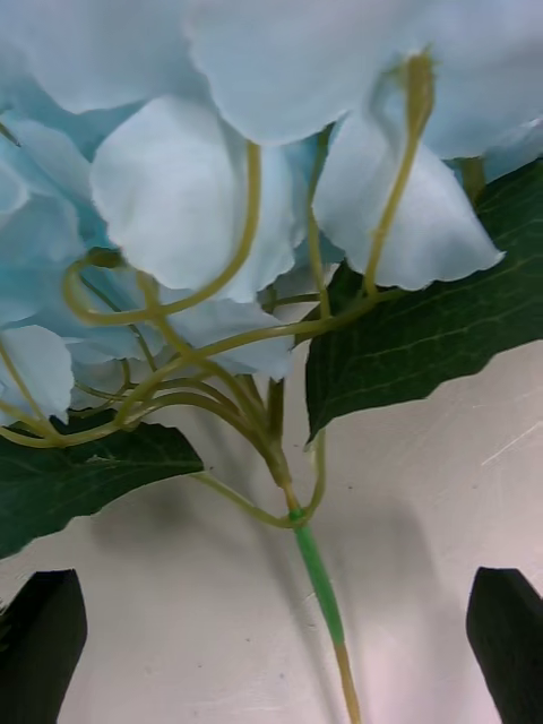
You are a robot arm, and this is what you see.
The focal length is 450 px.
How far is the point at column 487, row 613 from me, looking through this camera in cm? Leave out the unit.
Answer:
8.9
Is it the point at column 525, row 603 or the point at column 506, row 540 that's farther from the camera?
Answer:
point at column 506, row 540
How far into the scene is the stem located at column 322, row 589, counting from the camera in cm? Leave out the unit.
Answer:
11.7
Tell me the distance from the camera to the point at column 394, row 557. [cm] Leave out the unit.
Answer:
11.8
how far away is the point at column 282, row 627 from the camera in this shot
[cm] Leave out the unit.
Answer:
11.8
